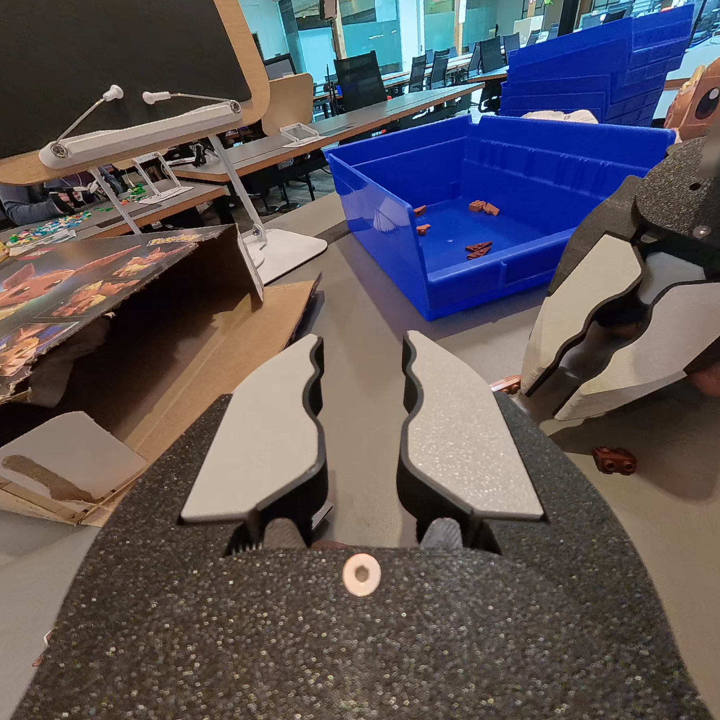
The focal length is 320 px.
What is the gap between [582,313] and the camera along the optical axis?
0.163 m

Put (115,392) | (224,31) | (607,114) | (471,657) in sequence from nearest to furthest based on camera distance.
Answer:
(471,657) < (115,392) < (224,31) < (607,114)

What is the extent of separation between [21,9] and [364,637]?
1.673 ft

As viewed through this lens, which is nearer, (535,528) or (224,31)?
(535,528)

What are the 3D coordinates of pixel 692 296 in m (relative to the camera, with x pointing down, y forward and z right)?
(-0.029, 0.140, 0.151)

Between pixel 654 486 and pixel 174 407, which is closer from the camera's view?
pixel 654 486

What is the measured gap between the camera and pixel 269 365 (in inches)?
4.19

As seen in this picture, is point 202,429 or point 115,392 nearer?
point 202,429

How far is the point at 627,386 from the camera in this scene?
147 millimetres

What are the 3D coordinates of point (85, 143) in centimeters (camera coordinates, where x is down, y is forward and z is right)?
(-20.8, 30.6, -26.2)

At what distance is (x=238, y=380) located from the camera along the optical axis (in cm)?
25.6

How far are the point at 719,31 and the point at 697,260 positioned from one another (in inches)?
202.94

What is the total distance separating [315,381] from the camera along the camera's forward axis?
3.90 inches

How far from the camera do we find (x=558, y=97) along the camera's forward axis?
2.370ft

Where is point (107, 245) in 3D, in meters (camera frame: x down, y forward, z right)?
(-0.124, 0.346, -0.273)

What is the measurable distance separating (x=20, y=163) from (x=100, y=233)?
3.884ft

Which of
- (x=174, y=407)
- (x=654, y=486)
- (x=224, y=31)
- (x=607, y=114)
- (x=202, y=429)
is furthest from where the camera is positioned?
(x=607, y=114)

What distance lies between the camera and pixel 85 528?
0.189 m

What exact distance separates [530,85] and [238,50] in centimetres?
73.4

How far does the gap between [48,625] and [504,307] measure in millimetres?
351

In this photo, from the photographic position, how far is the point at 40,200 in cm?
167.8

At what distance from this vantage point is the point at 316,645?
0.140 ft

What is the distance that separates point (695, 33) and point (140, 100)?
5899mm
